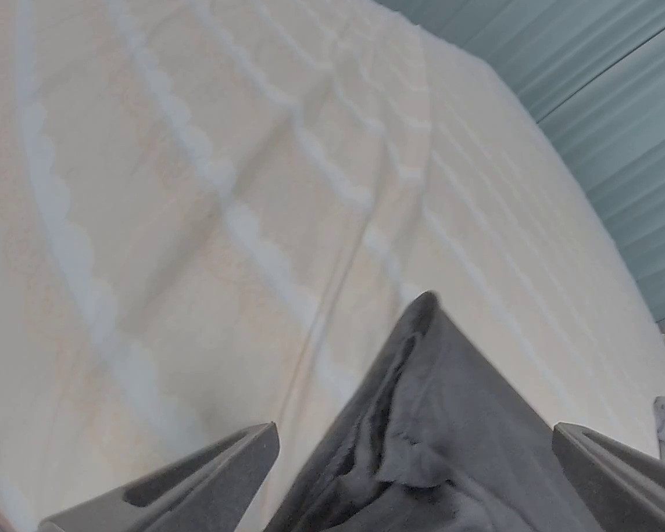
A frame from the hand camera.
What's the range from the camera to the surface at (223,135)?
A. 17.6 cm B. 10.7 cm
A

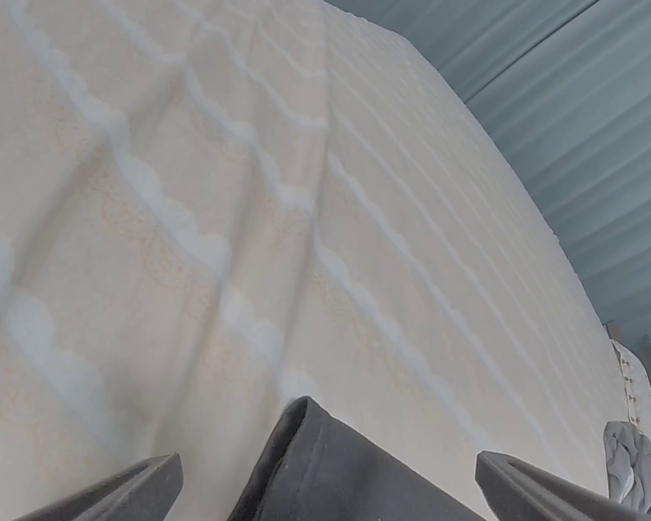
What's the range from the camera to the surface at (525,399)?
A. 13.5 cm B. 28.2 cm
B

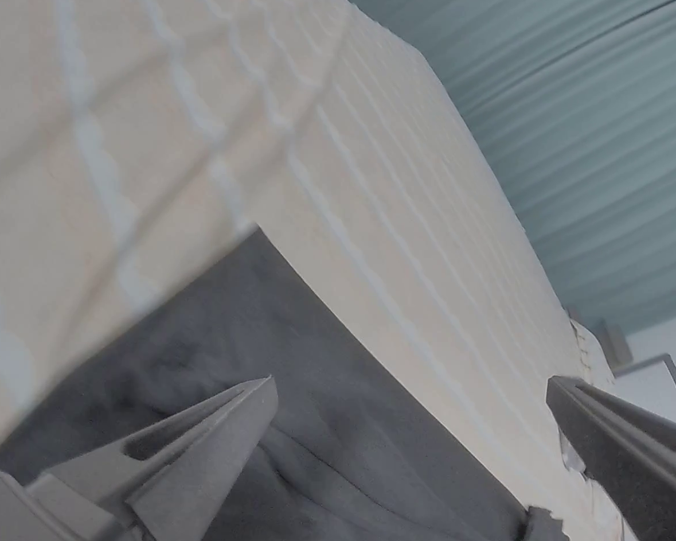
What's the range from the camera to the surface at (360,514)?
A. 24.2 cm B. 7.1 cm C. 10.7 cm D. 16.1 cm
D

